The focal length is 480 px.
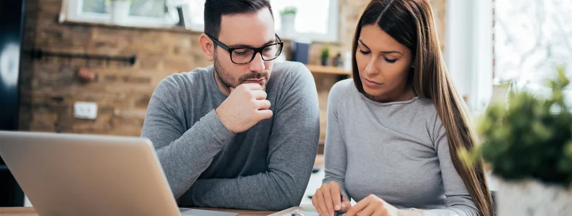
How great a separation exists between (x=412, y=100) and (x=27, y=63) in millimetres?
2827

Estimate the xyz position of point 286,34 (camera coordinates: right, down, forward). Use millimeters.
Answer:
(2, -535, 3543)

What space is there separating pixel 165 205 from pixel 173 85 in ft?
2.35

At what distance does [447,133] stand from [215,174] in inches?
26.5

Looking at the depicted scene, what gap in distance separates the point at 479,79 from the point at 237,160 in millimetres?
2408

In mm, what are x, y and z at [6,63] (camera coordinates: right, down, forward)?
(-1627, -259, 2822)

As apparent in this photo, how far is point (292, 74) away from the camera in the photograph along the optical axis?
4.87 feet

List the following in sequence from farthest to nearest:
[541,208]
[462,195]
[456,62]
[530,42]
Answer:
[456,62] > [530,42] > [462,195] > [541,208]

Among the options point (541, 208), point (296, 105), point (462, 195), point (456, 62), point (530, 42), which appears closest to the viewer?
point (541, 208)

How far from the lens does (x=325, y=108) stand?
3.60m

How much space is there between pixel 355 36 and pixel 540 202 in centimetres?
91

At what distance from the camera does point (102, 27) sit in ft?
10.9

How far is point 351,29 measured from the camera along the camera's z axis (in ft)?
12.0

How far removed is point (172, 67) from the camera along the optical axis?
11.1 feet

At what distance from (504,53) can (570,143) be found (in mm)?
2846

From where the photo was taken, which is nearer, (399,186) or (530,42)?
(399,186)

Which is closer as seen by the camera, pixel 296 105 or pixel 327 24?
pixel 296 105

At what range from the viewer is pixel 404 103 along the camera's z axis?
1349mm

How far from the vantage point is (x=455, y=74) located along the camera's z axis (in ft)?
11.4

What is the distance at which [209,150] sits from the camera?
1181mm

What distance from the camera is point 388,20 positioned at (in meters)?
1.23

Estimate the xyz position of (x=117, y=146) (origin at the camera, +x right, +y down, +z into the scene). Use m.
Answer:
(-0.25, 0.06, 0.73)

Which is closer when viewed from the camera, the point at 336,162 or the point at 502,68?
the point at 336,162
